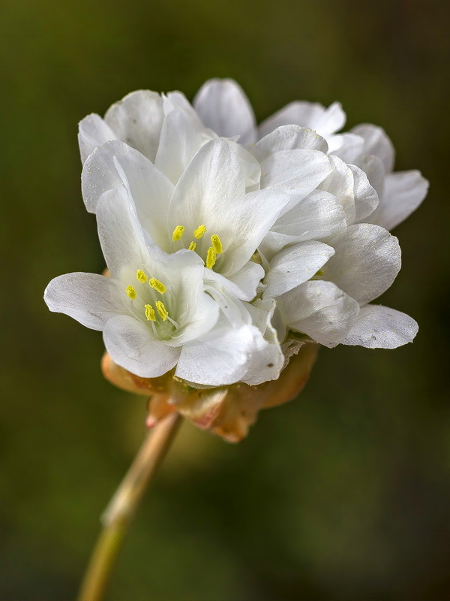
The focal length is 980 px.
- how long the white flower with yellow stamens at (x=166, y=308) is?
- 0.5 inches
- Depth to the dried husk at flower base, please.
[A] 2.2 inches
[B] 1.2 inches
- A
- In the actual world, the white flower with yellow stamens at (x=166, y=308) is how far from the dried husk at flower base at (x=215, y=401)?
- 0.3 inches
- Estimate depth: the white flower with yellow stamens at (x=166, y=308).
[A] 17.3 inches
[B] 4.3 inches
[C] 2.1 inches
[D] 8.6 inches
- C
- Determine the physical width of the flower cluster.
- 0.8 inches
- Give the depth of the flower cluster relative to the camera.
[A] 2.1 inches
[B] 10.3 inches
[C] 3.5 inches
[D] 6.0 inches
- A
